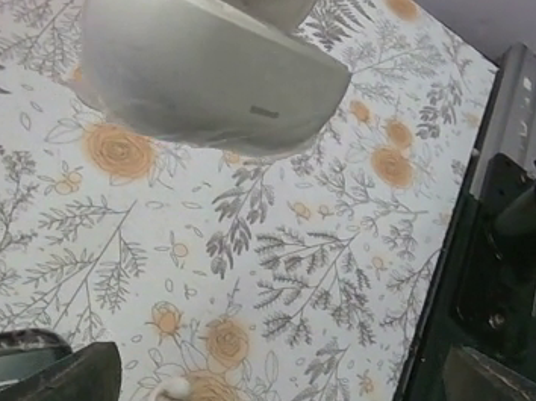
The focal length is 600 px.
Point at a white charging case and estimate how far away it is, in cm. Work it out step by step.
Position in the image: (180, 65)
Opposite edges: (151, 135), (228, 3)
Apparent size = √((228 − 151)² + (135 − 3)²) = 153 px
True size ≈ 2.5 cm
Distance = focal length × true size ÷ apparent size = 600 × 2.5 ÷ 153 = 9.8 cm
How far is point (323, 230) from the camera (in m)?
0.42
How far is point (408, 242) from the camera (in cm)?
45.8
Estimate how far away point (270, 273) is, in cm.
39.0
